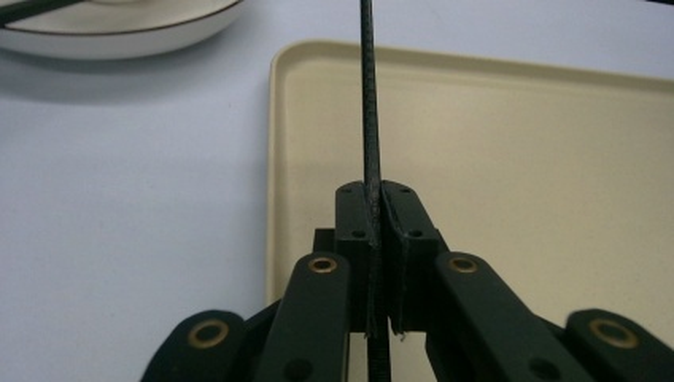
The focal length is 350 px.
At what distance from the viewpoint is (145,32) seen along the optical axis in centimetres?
15.6

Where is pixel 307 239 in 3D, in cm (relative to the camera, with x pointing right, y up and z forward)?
(-1.2, -1.9, 13.6)

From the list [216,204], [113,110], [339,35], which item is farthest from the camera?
[339,35]

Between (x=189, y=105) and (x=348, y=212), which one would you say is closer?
(x=348, y=212)

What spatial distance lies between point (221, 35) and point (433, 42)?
6.18 inches

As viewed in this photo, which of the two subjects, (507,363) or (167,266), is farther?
(167,266)

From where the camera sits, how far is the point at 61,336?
0.103 m

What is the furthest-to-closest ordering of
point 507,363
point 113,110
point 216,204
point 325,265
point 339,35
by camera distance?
point 339,35 → point 113,110 → point 216,204 → point 325,265 → point 507,363

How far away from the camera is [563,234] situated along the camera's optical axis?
0.163 meters

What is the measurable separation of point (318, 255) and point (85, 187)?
0.385 feet

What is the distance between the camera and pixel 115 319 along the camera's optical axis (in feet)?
0.358

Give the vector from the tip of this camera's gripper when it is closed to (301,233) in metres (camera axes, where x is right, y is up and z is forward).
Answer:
(-0.024, -0.009, 0.024)

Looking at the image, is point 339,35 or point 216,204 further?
point 339,35

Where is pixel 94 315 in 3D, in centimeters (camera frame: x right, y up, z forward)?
(-7.7, -4.0, 10.9)

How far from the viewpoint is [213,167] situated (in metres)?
0.154

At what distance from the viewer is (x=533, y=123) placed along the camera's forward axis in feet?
0.716

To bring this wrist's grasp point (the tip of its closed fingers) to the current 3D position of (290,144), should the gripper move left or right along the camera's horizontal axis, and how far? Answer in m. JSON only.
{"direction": "left", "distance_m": 0.032}

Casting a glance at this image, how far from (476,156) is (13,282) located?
201 mm

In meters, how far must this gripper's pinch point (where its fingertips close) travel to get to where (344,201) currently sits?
0.024

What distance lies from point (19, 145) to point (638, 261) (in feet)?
0.921

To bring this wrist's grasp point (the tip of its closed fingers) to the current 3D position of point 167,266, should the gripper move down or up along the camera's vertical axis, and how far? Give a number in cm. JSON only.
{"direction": "down", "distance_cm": 1.9}

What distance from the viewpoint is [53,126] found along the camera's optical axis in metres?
0.152

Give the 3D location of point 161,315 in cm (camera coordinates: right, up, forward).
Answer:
(-5.7, -4.1, 11.2)

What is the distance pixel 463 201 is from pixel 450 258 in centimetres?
10.1

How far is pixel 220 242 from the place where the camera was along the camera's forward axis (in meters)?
0.132

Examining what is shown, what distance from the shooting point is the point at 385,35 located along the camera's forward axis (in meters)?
0.260
